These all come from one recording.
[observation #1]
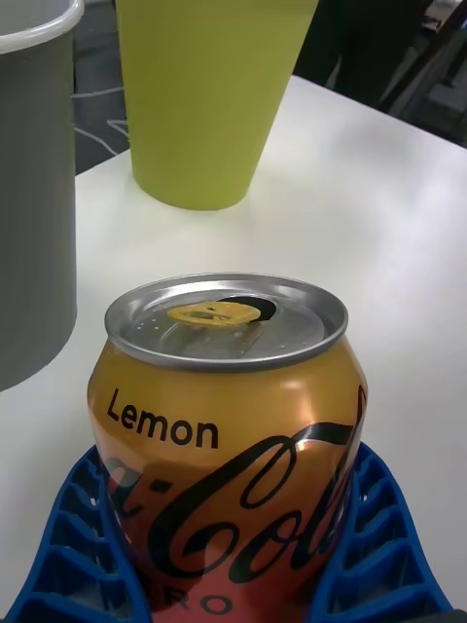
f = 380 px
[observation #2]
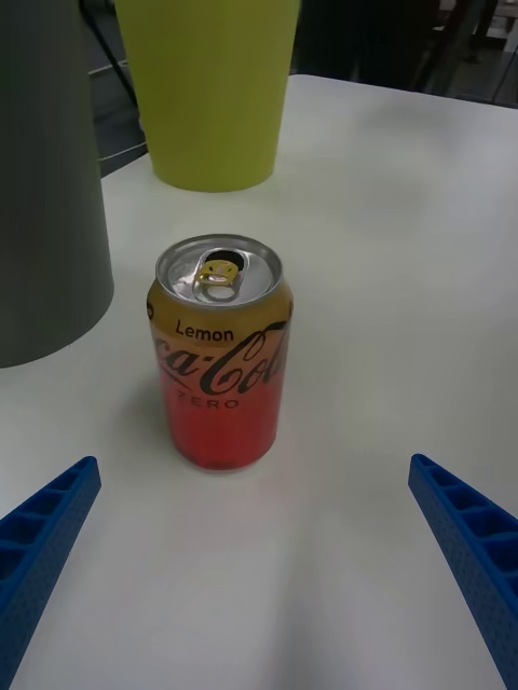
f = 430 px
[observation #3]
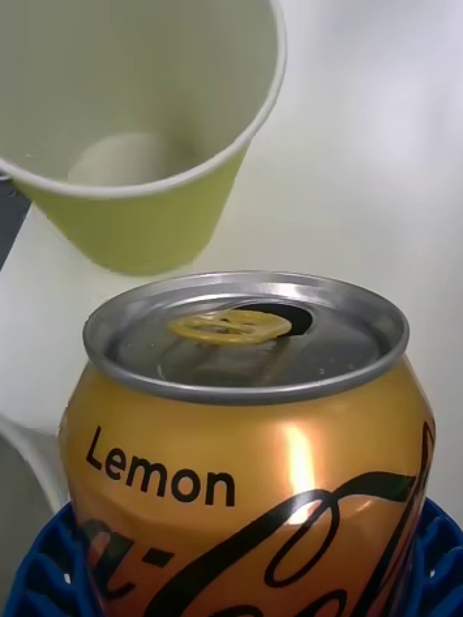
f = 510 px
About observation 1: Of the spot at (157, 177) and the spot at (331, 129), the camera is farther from the spot at (331, 129).
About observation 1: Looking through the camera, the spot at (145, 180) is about 47 centimetres away.
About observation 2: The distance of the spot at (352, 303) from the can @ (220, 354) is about 22 centimetres.
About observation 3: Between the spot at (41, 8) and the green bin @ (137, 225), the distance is 18 centimetres.
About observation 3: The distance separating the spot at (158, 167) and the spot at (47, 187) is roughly 28 centimetres.
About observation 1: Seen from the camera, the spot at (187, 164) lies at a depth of 43 centimetres.
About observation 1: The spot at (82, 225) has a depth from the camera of 42 centimetres.
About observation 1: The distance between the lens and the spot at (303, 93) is 82 centimetres.
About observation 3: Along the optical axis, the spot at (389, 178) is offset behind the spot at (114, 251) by 16 centimetres.
